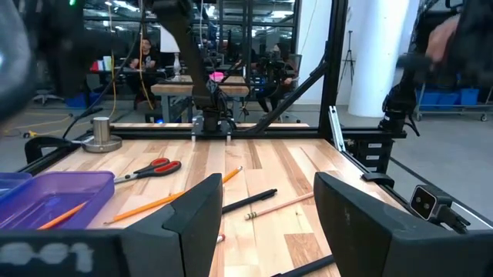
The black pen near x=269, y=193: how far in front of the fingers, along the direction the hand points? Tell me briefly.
Roughly 31.4 cm ahead of the tips.
